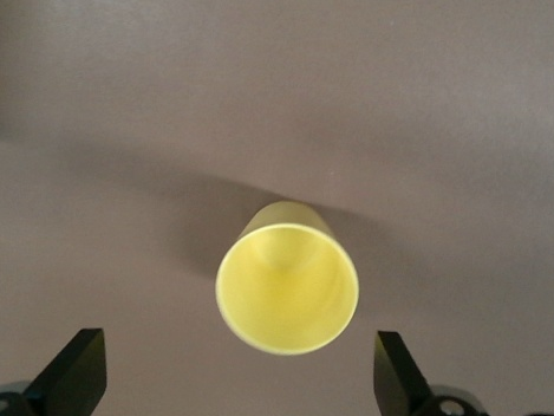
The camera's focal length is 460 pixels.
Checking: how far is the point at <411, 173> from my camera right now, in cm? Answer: Estimated at 31.0 centimetres.
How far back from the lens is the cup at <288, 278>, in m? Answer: About 0.325 metres.
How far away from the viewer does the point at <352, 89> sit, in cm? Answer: The camera is 29.5 centimetres from the point at <352, 89>.
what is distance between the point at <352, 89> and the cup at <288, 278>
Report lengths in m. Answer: I get 0.136 metres.
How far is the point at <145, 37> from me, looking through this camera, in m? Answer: 0.289 metres or so.
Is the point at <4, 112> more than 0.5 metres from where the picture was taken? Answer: no
